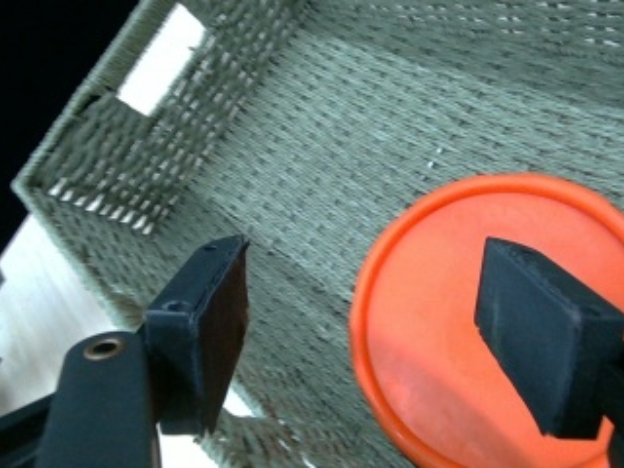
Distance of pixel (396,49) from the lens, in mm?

307 mm

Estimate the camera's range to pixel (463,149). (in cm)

25.6 cm

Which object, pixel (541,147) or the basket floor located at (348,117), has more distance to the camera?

The basket floor located at (348,117)

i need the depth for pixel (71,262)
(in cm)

21.9 cm

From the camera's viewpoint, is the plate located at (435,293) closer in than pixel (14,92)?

Yes

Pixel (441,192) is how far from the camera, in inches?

8.9 in

